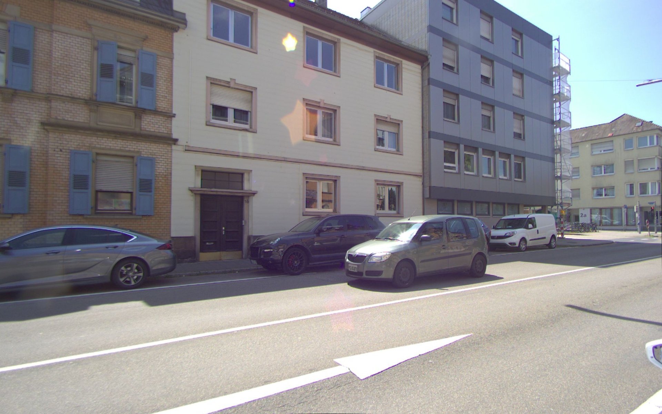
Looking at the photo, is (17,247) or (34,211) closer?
(17,247)

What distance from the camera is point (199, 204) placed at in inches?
484

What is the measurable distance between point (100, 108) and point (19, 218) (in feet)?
12.3

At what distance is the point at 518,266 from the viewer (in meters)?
10.2

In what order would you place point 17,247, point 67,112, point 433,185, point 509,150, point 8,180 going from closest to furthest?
point 17,247 → point 8,180 → point 67,112 → point 433,185 → point 509,150

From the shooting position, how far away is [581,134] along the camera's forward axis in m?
51.9

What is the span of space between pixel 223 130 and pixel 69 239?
6507mm

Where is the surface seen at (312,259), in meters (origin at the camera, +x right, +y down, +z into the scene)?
(-0.62, 1.40, 9.90)

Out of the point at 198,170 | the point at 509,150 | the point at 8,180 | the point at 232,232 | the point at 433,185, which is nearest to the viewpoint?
the point at 8,180

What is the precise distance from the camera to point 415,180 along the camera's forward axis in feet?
58.9

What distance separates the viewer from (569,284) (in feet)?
24.4

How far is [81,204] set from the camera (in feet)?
33.0

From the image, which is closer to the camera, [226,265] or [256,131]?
[226,265]

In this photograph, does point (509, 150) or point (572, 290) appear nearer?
point (572, 290)

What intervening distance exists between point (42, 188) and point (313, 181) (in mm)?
10876

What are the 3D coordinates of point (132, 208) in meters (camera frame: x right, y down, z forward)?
(-6.41, -0.03, 10.83)

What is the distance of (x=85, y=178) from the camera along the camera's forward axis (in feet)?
33.3

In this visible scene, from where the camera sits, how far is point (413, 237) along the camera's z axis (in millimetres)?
8045

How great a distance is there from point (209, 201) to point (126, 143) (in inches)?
125

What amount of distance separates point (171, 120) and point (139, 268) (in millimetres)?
5719

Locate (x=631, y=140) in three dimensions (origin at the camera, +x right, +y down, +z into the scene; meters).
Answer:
(38.55, -8.60, 43.96)

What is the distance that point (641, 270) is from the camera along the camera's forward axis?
30.6 ft

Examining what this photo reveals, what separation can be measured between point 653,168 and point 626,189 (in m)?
4.64
